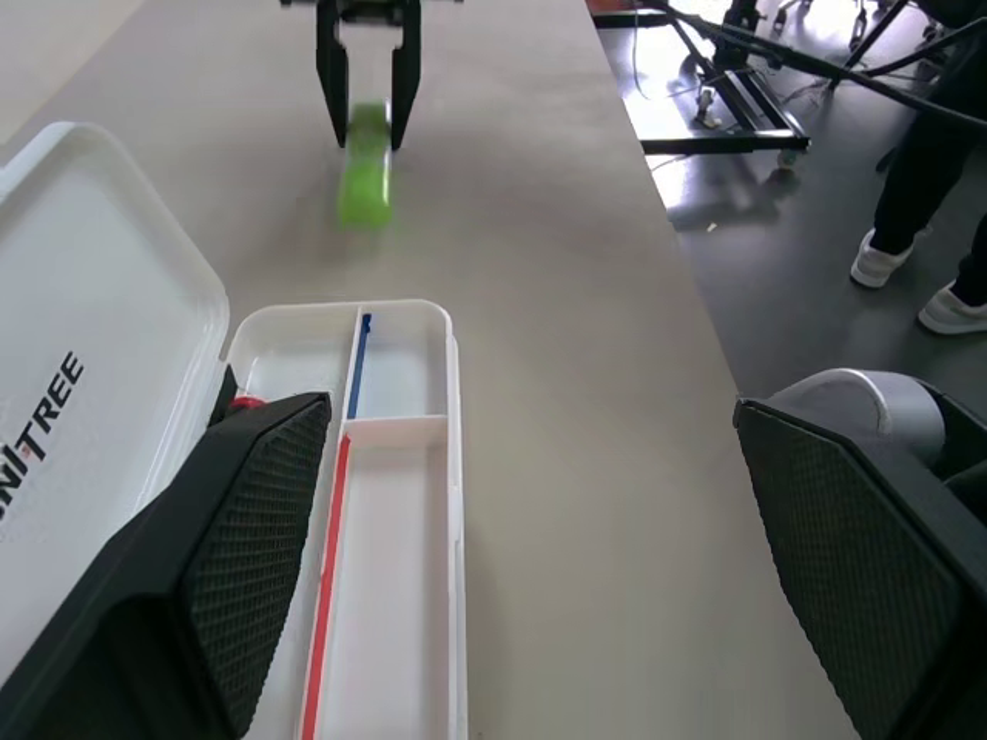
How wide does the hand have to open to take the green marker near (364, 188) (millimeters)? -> roughly 21 millimeters
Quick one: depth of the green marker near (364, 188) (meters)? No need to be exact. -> roughly 0.29 meters
